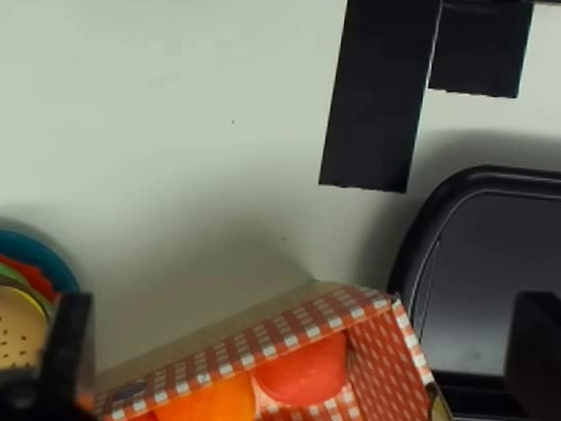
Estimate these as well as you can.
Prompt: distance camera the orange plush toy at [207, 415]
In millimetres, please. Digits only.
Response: 418

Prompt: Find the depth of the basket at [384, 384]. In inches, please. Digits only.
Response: 16.5

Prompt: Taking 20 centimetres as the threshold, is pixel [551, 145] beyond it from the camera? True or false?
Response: True

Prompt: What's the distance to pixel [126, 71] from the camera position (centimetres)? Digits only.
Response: 41.3

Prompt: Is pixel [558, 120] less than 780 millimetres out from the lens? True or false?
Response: True

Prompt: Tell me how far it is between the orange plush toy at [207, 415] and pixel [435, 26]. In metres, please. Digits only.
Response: 0.246

